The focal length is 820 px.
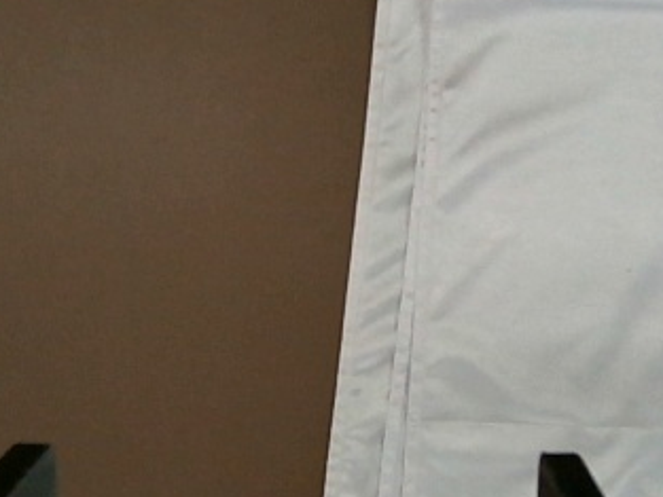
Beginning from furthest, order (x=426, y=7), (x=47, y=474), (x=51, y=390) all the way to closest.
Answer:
1. (x=51, y=390)
2. (x=426, y=7)
3. (x=47, y=474)

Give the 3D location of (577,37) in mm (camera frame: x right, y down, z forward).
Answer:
(187, -162, 610)

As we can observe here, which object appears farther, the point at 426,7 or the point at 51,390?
the point at 51,390

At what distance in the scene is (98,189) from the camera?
0.65m

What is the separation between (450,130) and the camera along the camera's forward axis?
622mm

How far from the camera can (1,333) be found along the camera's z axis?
2.164ft

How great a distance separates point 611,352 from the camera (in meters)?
0.63

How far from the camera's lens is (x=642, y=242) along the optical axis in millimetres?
621

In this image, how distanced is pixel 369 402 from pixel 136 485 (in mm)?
195

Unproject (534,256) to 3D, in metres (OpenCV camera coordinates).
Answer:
(0.155, 0.006, 0.626)

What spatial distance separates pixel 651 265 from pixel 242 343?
319 millimetres

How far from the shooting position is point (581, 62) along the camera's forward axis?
0.61 m

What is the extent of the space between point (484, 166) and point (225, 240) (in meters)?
0.21

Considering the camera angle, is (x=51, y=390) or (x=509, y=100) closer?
(x=509, y=100)

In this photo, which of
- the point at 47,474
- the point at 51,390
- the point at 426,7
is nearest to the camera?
the point at 47,474

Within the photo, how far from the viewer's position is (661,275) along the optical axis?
622 millimetres

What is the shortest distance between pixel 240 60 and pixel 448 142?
0.17 meters

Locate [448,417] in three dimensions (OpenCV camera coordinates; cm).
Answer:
(9.0, 12.9, 64.1)

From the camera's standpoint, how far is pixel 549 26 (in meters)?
0.61

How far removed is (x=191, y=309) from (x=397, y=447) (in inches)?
7.52

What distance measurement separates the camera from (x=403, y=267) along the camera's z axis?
0.63 m

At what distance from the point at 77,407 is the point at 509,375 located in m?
0.34
